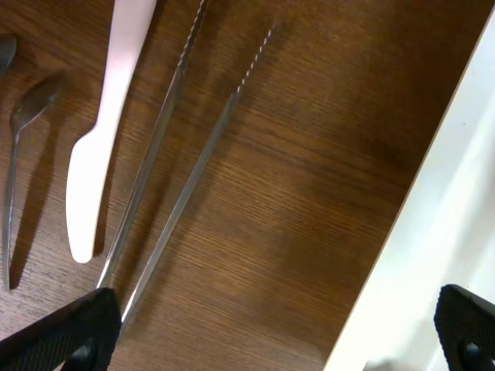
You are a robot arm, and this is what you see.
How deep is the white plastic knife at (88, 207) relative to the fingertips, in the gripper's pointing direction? 10.1 cm
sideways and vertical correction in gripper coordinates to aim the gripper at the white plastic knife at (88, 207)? Left: 11.4 cm, down: 2.6 cm
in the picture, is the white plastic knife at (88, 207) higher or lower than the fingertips Higher
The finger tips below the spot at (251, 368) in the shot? No
